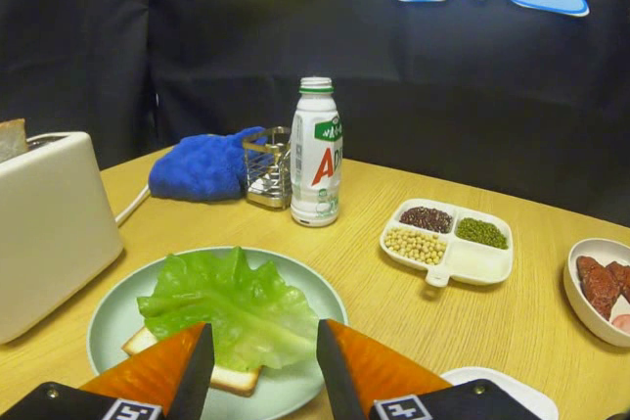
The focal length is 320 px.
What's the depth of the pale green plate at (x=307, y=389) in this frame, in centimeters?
Approx. 17.8 cm.

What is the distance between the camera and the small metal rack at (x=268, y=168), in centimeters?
Approx. 45.9 cm.

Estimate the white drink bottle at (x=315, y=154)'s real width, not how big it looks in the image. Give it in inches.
Approx. 2.5 in.

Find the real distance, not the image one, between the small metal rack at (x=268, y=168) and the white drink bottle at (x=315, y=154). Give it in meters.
Approx. 0.106 m.

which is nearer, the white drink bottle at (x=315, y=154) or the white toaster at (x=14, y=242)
The white toaster.

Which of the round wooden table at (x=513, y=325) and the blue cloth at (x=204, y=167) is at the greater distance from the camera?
The blue cloth.

